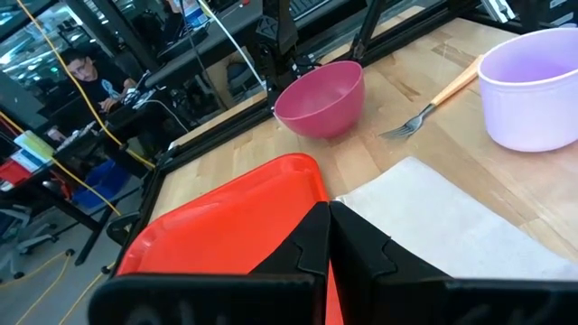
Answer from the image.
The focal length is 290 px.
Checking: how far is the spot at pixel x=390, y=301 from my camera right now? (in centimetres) 5.0
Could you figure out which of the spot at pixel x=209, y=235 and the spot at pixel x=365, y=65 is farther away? spot at pixel x=365, y=65
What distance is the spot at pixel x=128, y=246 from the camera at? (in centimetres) 51.0
